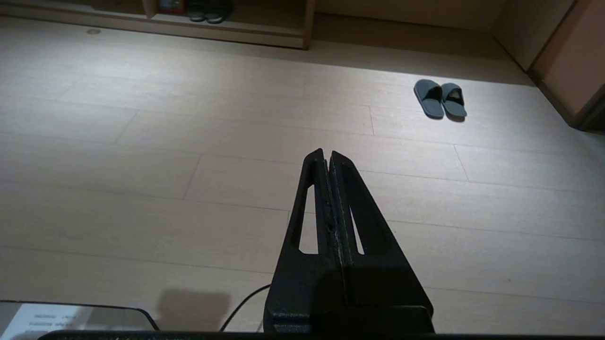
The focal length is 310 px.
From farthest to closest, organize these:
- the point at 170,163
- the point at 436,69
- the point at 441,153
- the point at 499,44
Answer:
the point at 499,44 → the point at 436,69 → the point at 441,153 → the point at 170,163

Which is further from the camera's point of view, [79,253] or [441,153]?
[441,153]

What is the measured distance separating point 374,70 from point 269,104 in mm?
600

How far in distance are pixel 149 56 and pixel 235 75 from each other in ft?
1.406

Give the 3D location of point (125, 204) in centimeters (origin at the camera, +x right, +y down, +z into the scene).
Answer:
(-50.4, 10.2, 85.9)

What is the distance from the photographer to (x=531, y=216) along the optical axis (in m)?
0.959

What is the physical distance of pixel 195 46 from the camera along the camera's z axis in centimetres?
152.0

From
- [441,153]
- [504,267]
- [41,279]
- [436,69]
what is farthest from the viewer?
[436,69]

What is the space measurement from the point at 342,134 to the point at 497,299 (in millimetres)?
694

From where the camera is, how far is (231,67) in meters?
1.410

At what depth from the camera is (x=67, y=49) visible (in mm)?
1391

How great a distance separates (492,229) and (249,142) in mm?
826

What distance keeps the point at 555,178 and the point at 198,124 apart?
130.9cm

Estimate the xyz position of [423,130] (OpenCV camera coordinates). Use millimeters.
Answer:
(476, -155, 1221)

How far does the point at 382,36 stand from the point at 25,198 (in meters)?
1.772

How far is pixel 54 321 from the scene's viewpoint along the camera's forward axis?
421 millimetres

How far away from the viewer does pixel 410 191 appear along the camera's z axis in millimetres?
990

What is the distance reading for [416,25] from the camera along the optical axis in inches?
76.05

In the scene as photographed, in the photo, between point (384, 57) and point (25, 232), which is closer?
point (25, 232)

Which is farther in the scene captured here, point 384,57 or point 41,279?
point 384,57

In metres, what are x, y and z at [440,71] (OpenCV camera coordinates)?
(0.703, -0.503, 1.569)

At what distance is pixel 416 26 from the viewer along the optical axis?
1.919 m

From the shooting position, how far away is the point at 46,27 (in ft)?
4.963
